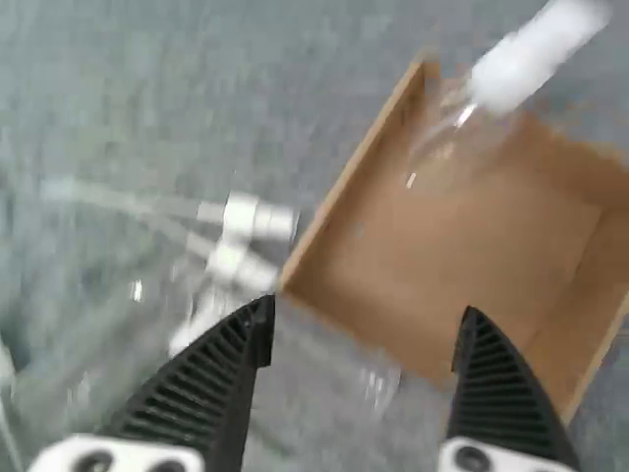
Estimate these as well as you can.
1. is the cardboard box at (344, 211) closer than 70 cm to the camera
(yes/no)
yes
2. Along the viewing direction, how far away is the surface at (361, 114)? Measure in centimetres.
Roughly 37.9 cm.
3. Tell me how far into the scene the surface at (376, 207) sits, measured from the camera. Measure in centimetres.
That's 34.6 cm.
